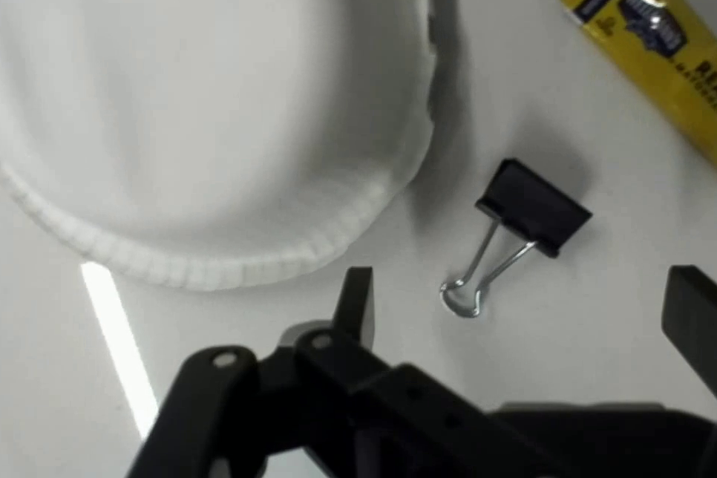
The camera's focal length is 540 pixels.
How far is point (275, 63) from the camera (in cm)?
13.3
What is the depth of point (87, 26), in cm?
13.4
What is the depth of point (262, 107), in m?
0.14
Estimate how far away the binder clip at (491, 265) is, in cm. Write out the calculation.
True span: about 5.8 cm
Edges: (457, 314), (550, 183)
Apparent span = sqrt((550 - 457)^2 + (314 - 183)^2) = 161 px
Distance = focal length * true span / apparent span = 540 * 5.8 / 161 = 19.5 cm
